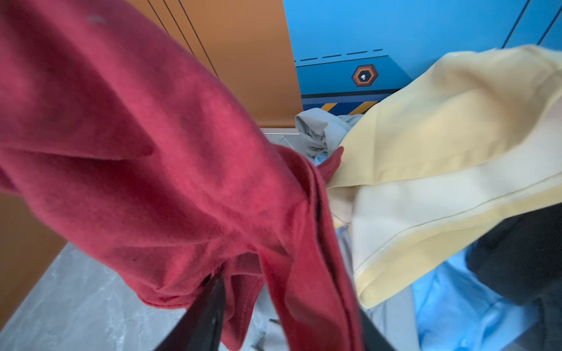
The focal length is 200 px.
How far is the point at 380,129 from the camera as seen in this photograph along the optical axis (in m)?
0.270

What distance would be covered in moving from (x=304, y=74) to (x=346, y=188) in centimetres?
26.3

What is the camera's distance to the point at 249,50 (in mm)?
412

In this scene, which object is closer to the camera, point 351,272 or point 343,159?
point 351,272

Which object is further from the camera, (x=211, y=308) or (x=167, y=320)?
(x=167, y=320)

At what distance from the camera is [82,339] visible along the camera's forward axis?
0.371 m

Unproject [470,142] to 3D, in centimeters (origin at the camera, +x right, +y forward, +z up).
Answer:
(18.1, 18.1, 2.3)

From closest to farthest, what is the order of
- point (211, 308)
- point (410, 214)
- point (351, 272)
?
point (211, 308) < point (410, 214) < point (351, 272)

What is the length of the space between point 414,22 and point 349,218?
0.298 metres

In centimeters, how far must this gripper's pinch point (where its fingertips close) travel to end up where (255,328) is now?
27.2

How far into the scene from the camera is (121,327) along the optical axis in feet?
1.188

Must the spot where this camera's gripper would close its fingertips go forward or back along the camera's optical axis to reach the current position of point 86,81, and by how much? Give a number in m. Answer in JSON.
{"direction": "back", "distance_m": 0.035}

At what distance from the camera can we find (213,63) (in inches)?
18.26

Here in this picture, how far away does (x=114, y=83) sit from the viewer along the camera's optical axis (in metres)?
0.059

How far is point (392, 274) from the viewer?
215 millimetres

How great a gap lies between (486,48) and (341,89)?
21.9cm

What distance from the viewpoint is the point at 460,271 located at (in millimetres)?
263

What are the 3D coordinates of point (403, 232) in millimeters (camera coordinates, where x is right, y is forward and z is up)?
(143, 218, -65)

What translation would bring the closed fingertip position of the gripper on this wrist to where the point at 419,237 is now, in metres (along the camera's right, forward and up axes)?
(0.158, 0.119, -0.018)

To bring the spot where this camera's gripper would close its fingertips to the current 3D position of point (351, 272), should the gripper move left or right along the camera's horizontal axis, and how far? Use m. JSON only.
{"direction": "right", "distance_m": 0.096}

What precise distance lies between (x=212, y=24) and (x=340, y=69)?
0.874 feet

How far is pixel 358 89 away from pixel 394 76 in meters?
0.065

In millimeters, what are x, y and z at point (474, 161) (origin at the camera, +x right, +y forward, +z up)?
(182, 178, 7)

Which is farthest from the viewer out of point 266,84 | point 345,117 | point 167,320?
point 266,84

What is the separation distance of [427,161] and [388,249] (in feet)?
0.316

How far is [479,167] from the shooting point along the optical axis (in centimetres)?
17.9

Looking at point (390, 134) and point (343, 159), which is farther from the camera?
point (343, 159)
